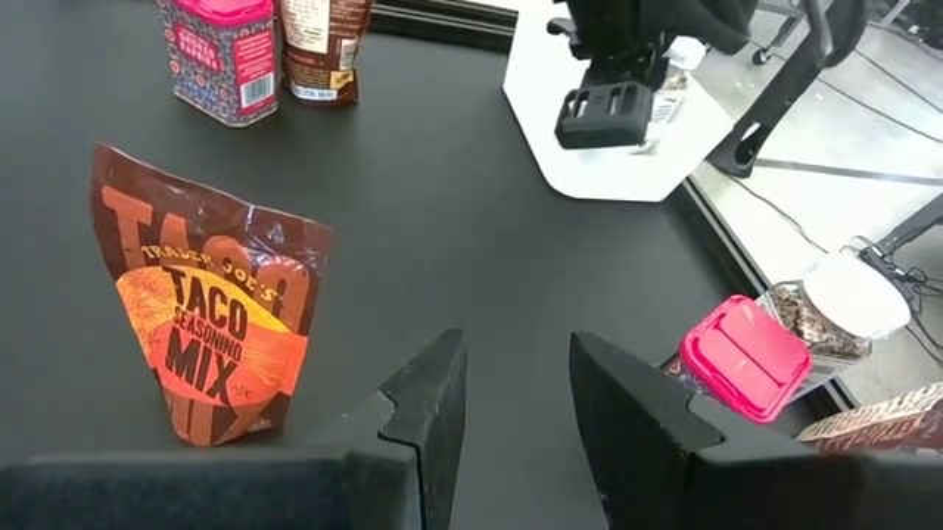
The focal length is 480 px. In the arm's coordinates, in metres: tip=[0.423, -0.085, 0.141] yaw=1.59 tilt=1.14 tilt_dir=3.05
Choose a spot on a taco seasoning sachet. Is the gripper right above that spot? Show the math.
Taco seasoning sachet: at (208, 315)
Spot straight below the gripper: (423, 528)
Offset right in the image ≈ -0.095 m
Offset up in the image ≈ 0.045 m
Image right, in the arm's axes = (cos(yaw), sin(yaw)) = (cos(1.59), sin(1.59)) = (-0.019, 1.000)
Image up, in the arm's axes = (-sin(yaw), cos(yaw)) = (-1.000, -0.019)
Move = offset right · image right + offset up · image up = -0.095 · (-0.019, 1.000) + 0.045 · (-1.000, -0.019) = (-0.043, -0.096) m
Target = tip + move = (0.423, -0.085) + (-0.043, -0.096) = (0.380, -0.181) m
Distance to move = √((-0.043)² + (-0.096)²) = 0.105 m
Lined up (within 0.02 m)? 0.105 ≥ 0.02, so no
